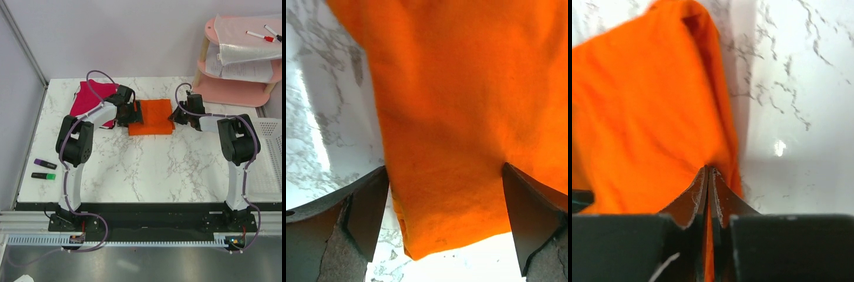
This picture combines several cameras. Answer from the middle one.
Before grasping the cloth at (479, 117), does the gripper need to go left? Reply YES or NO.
NO
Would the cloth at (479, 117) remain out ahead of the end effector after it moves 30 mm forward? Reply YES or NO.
NO
